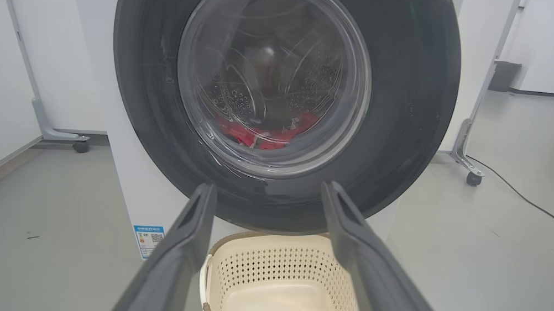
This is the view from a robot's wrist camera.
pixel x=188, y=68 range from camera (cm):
36
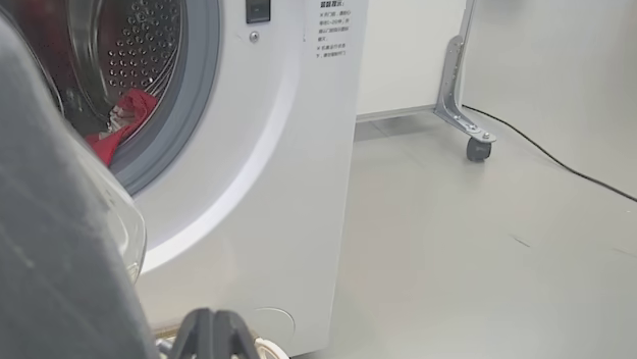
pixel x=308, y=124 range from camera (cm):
39
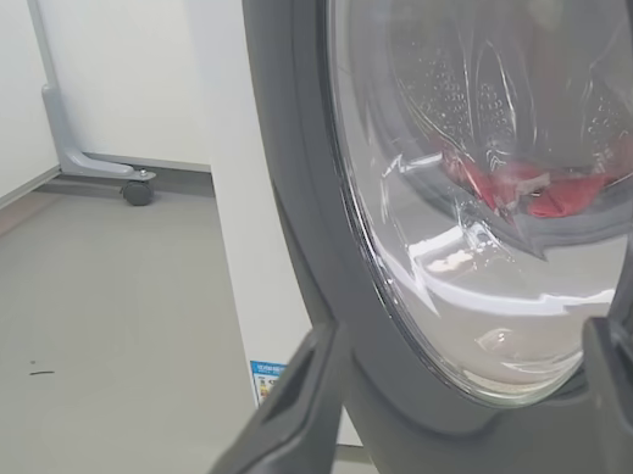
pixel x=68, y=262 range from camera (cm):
92
